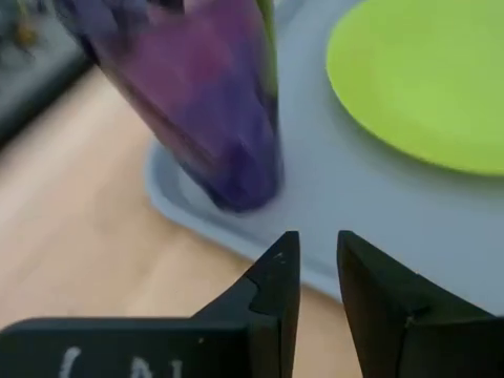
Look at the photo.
**Question:** the move, not forward, that aims the claw at the plate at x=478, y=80?
1. 0.148 metres to the right, 0.047 metres up
2. 0.148 metres to the right, 0.047 metres down
3. 0.148 metres to the left, 0.047 metres down
4. 0.148 metres to the left, 0.047 metres up
**Answer:** 1. 0.148 metres to the right, 0.047 metres up

**Question:** How much does the wrist need to advance for the fingertips to be even with the plate?
1. 0.119 metres
2. 0.200 metres
3. 0.070 metres
**Answer:** 2. 0.200 metres

